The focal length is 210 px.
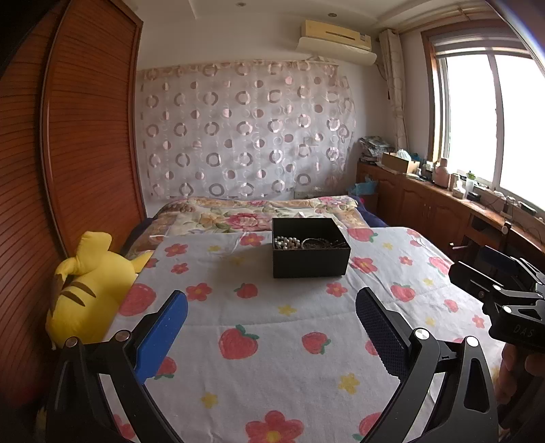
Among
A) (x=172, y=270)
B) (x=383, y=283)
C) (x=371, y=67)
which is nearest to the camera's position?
(x=383, y=283)

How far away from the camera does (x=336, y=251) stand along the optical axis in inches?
12.61

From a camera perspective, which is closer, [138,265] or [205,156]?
[138,265]

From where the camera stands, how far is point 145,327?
0.070 m

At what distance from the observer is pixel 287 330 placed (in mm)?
248

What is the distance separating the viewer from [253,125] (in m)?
1.871

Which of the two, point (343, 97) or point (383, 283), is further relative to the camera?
point (343, 97)

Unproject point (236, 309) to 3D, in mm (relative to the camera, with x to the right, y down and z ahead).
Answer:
(-50, 110, 281)

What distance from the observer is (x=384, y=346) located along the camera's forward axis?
2.84 inches

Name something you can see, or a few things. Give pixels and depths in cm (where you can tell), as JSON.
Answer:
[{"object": "strawberry-print bed cover", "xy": [265, 317], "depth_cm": 26.9}, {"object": "floral quilt", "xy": [255, 211], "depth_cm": 134.8}, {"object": "wooden wardrobe", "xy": [78, 136]}, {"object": "cluttered wooden cabinet", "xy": [425, 197], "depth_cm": 127.0}, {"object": "yellow plush toy", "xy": [85, 293]}, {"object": "black open box", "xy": [310, 260], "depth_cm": 32.8}]

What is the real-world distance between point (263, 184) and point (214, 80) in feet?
3.998

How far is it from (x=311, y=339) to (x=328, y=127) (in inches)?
85.76

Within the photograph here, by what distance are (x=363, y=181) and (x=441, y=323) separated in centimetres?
216.3

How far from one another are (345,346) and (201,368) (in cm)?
17.4

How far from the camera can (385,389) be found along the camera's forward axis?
0.513 ft

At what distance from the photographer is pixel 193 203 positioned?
1.320 metres

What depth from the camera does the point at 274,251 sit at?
1.041 feet

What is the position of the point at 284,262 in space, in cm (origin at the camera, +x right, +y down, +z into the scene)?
(1.9, 4.8, 32.7)
